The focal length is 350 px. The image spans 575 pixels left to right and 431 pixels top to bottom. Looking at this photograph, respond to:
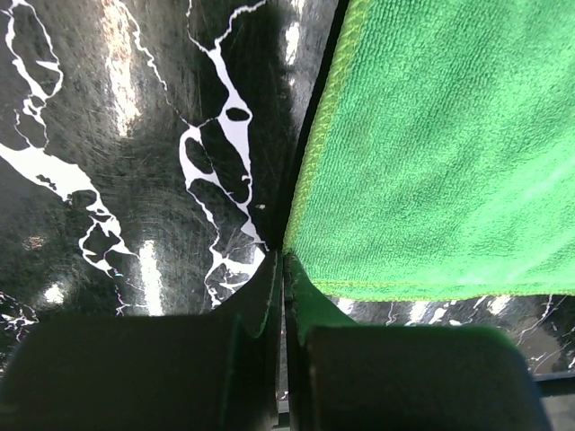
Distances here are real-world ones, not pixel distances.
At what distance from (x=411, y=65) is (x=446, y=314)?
15.3 centimetres

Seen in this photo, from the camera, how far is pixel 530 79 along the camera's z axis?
116 mm

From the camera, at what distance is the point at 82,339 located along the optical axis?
1.30 inches

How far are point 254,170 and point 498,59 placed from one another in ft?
0.287

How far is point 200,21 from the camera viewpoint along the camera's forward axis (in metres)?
0.095

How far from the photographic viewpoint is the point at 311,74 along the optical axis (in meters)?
0.109

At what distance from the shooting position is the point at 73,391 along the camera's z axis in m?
0.030

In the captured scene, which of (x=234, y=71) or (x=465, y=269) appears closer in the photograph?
(x=234, y=71)

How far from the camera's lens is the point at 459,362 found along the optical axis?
0.032 m

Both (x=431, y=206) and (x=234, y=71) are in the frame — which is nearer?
(x=234, y=71)

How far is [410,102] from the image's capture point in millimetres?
116

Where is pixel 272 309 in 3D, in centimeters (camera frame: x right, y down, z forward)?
(-0.4, 2.3, 8.8)

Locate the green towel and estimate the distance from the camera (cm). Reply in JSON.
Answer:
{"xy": [440, 144], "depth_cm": 12.7}

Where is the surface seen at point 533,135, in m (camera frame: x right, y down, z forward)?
(0.091, -0.031, 0.129)

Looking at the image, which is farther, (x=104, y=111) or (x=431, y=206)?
(x=431, y=206)

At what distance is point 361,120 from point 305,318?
2.77 inches

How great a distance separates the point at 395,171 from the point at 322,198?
2.9 centimetres

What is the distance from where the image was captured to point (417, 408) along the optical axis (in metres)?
0.029
